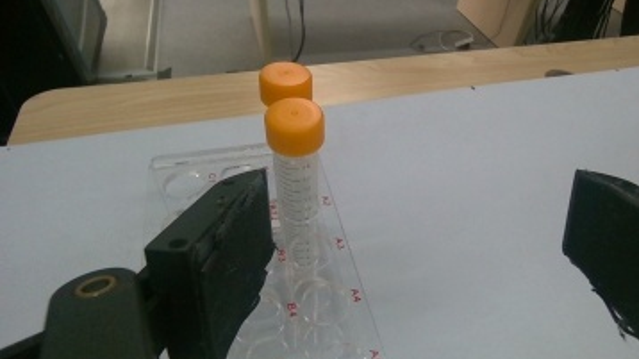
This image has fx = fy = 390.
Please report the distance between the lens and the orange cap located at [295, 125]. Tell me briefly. Depth: 0.133m.
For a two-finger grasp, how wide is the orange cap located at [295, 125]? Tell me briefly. Best guess: 0.020m.
